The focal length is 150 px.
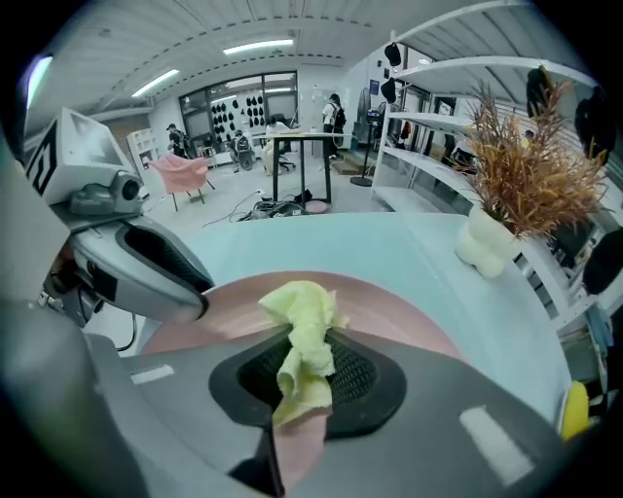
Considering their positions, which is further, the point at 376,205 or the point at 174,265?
the point at 376,205

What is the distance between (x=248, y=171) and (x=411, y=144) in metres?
5.198

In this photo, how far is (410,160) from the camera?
0.975m

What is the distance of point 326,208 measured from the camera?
153.5cm

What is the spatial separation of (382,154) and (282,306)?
6.122 feet

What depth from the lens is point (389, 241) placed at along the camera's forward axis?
19.1cm

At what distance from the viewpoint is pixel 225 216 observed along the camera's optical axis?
61.23 inches

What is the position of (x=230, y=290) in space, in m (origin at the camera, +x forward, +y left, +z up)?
(0.106, 0.063, -0.031)

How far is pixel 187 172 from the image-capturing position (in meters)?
1.537

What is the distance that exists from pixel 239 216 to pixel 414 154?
2.027 metres

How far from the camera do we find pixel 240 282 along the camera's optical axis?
0.354 feet

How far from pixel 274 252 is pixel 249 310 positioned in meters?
0.084

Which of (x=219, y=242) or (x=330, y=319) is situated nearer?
(x=330, y=319)

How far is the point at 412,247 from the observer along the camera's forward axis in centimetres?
18.3

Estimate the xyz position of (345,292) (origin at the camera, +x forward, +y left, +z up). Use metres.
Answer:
(0.112, -0.028, -0.032)

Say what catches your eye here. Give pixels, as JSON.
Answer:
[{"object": "yellow cloth", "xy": [305, 317]}]

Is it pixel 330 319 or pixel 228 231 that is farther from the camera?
pixel 228 231

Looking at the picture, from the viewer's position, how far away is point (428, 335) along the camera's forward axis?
0.079 metres
